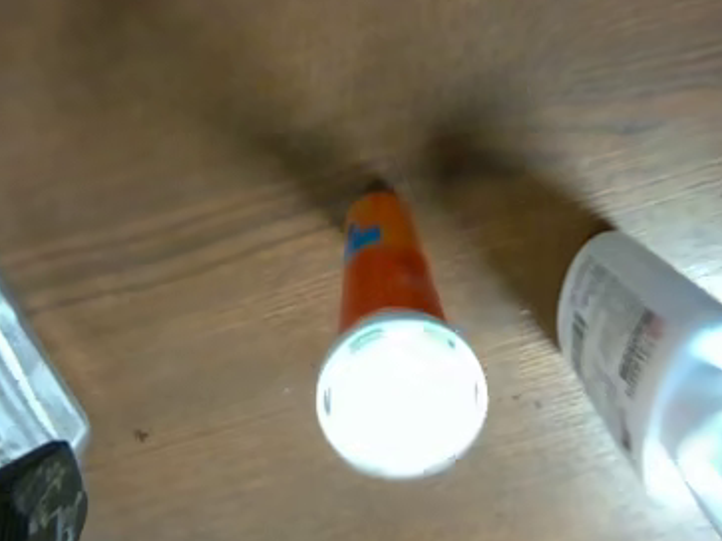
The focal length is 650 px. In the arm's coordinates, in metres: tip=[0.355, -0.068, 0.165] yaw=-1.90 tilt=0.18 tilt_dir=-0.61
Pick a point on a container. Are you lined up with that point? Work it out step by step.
Container: at (663, 353)
Going straight down, the gripper lands at: (377, 374)
Offset right in the image: about 0.084 m
Offset up in the image: about -0.019 m (as if seen from straight overhead; perspective puts the point's pixel above the landing spot)
Image right, in the arm's axes = (cos(yaw), sin(yaw)) = (cos(-1.90), sin(-1.90)) = (-0.323, -0.946)
Image up, in the arm's axes = (-sin(yaw), cos(yaw)) = (0.946, -0.323)
Move = offset right * image right + offset up * image up = 0.084 * (-0.323, -0.946) + (-0.019) * (0.946, -0.323) = (-0.045, -0.073) m
Goal = tip + move = (0.355, -0.068) + (-0.045, -0.073) = (0.310, -0.141) m
Distance to move = sqrt((-0.045)^2 + (-0.073)^2) = 0.086 m
Lined up (within 0.02 m)? 0.086 >= 0.02, so no
